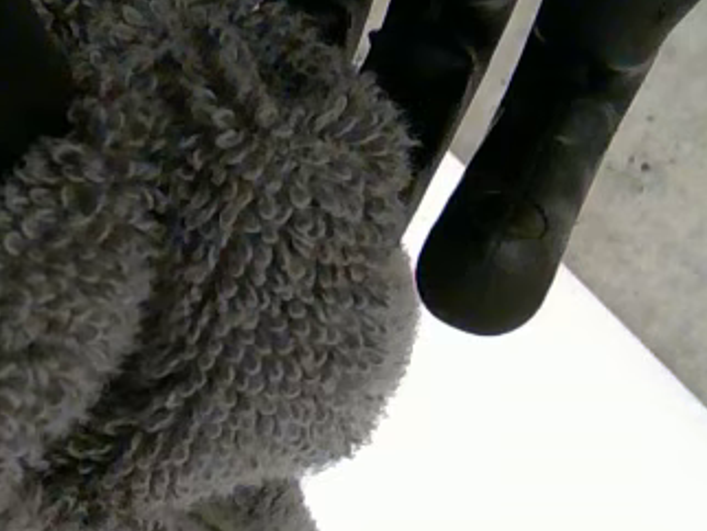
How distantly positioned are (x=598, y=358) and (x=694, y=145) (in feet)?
0.476

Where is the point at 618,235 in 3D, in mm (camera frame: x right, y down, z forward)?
(168, -18, 596)

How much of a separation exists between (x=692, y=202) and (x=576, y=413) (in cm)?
18.0

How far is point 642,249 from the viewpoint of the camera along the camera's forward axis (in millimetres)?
593

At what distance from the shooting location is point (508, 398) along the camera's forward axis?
437 mm

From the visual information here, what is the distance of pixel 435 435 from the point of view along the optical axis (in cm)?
38.2

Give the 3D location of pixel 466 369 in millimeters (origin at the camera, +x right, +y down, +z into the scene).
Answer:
(54, 51, 432)

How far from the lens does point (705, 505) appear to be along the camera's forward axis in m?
0.492

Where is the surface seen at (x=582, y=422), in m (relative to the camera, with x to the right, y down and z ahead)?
(0.118, 0.082, 0.469)

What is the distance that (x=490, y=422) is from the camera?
413 millimetres

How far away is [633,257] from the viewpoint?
0.595 m

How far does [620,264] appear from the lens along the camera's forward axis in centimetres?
59.9

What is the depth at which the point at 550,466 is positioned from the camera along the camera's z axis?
0.421 m

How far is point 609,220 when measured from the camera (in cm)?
59.7
